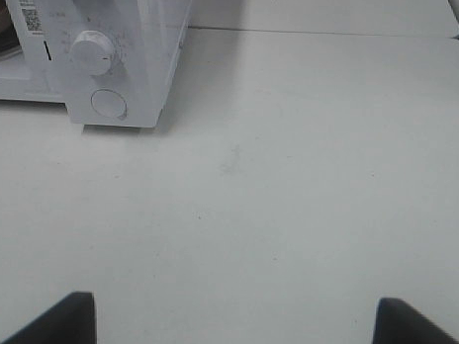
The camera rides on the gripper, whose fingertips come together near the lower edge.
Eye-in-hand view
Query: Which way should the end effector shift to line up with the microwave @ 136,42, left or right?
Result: left
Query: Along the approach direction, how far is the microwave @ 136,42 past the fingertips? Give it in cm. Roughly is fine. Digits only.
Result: 37
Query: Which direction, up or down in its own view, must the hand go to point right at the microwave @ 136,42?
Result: up
